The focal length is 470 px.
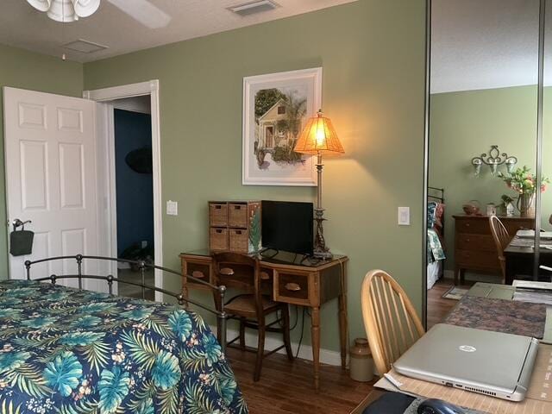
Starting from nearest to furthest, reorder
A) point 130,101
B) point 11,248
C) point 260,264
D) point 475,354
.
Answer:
1. point 475,354
2. point 260,264
3. point 11,248
4. point 130,101

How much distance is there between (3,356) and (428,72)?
261cm

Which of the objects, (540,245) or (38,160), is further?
(38,160)

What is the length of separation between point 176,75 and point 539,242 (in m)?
2.99

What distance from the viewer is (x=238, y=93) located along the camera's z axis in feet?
12.0

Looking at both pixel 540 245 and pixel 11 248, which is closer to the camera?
pixel 540 245

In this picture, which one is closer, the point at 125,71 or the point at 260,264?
the point at 260,264

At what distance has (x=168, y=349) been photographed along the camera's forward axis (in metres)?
1.85

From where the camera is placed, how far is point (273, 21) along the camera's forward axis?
11.4 ft

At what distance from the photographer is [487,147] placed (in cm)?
270

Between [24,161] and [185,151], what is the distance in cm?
137

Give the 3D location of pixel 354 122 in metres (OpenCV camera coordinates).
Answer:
(0.53, -0.56, 3.18)

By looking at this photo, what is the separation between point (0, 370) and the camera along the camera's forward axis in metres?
1.43

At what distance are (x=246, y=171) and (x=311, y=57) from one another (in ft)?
3.16

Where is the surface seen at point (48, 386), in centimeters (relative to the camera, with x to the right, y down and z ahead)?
(-69, 55, 145)

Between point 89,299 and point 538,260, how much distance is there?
2352 millimetres

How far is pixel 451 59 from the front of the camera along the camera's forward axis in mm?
2818

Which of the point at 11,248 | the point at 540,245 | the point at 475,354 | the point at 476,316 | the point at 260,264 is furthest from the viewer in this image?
the point at 11,248

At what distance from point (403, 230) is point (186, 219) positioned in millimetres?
1856

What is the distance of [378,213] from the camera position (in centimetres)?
312

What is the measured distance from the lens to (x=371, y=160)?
3.13m

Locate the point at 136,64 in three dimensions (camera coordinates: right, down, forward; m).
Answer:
(-1.25, -1.28, 4.25)

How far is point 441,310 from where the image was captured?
284 cm
